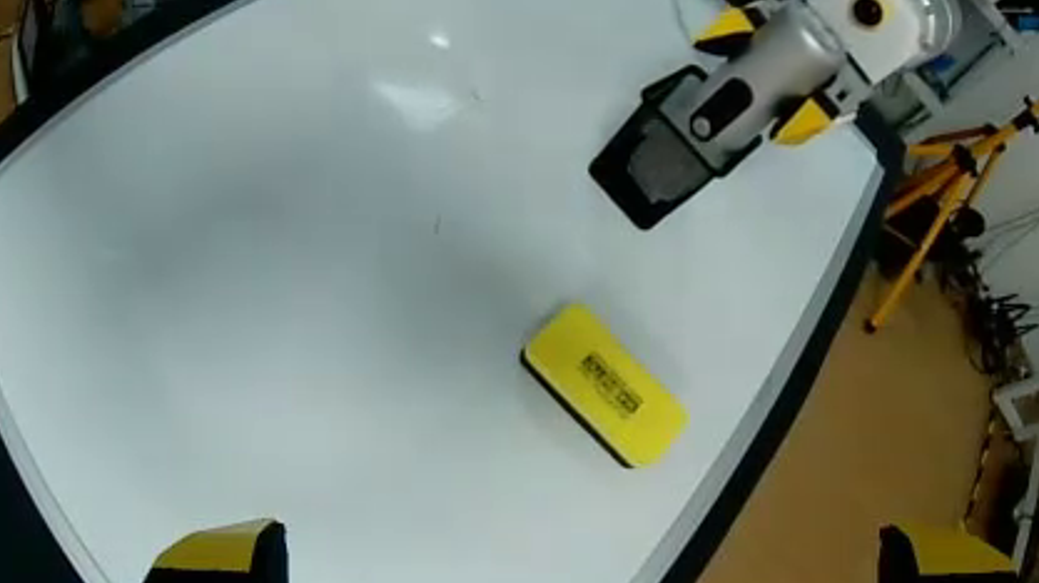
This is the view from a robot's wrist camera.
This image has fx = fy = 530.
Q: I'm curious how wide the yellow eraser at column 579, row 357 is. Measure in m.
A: I'd put it at 0.052 meters.
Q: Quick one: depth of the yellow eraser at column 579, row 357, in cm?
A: It's roughly 32.4 centimeters from the lens.
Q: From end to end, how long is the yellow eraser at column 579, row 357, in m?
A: That's around 0.109 meters.
